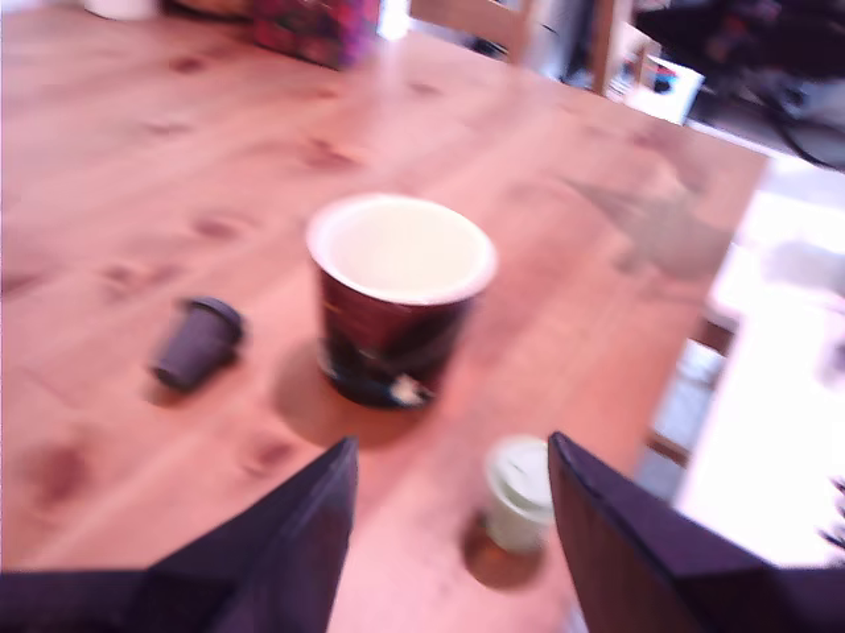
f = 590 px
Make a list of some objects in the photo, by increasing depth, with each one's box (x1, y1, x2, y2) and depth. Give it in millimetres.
1. white cup: [486, 435, 553, 553]; 224 mm
2. black bottle stopper: [152, 297, 243, 392]; 285 mm
3. brown paper cup: [308, 194, 496, 407]; 321 mm
4. red patterned box: [254, 0, 380, 69]; 610 mm
5. wooden chair: [590, 0, 659, 96]; 739 mm

